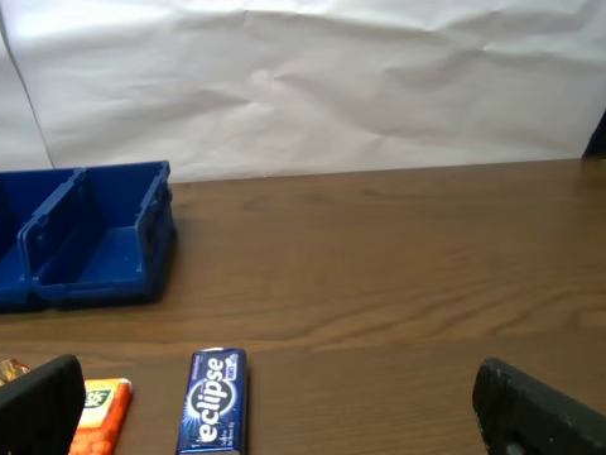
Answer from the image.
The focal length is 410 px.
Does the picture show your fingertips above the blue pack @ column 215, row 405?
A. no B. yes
B.

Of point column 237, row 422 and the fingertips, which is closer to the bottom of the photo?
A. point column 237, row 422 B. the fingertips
A.

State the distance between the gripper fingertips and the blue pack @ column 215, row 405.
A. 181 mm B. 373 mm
A.

